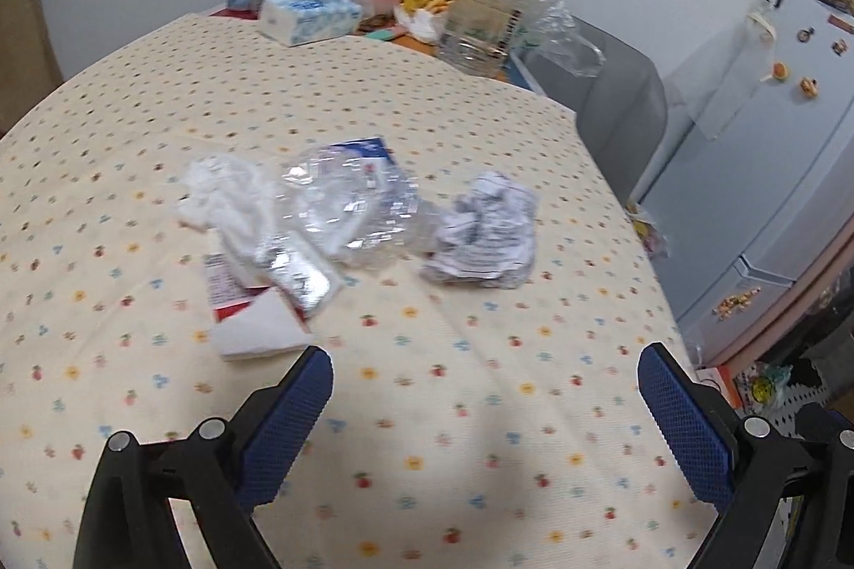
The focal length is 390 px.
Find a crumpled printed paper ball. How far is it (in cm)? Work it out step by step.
Pixel: (487, 235)
Edge pixels: (439, 217), (536, 251)
Size in pixels = sqrt((536 - 439)**2 + (251 - 217)**2) = 103 px
Actual size ~ 6.2 cm
Distance = focal length * actual size / size in pixels = 390 * 6.2 / 103 = 23.5 cm
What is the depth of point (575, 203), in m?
0.392
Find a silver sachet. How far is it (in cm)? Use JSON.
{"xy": [300, 275], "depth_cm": 18.6}
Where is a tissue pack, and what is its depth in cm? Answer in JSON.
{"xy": [309, 13], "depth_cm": 41.3}
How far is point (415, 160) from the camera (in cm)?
33.3
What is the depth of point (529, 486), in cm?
16.4
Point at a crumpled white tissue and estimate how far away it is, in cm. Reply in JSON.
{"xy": [218, 191], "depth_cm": 17.9}
